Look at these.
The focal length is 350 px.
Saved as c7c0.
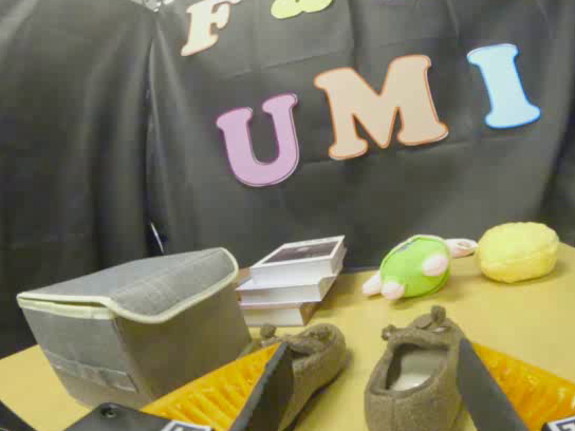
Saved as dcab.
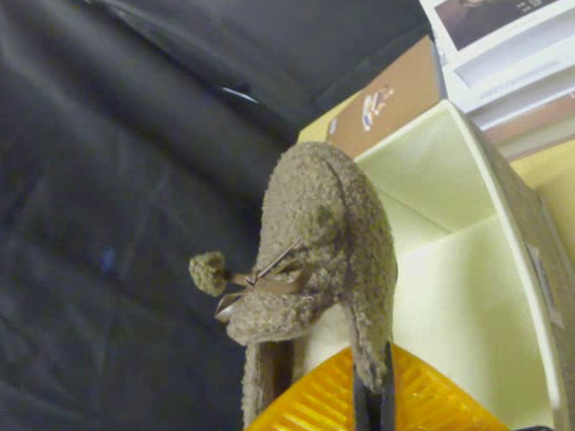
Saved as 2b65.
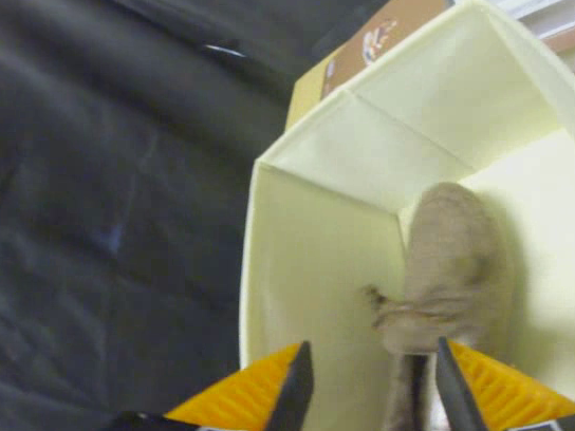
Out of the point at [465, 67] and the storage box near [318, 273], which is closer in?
The point at [465, 67].

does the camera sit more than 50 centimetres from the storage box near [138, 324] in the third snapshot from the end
No.

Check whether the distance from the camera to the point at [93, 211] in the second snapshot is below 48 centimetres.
No.

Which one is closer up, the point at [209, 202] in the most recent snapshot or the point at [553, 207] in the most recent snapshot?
The point at [553, 207] in the most recent snapshot.

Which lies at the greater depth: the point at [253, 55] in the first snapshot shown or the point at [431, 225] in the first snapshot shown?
The point at [253, 55] in the first snapshot shown.

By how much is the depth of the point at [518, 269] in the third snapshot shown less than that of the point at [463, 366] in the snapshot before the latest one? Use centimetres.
4.2 centimetres.

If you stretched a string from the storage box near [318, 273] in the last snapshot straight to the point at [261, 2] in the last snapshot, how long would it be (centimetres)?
78.6 centimetres.

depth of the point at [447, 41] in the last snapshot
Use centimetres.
14.8 centimetres.

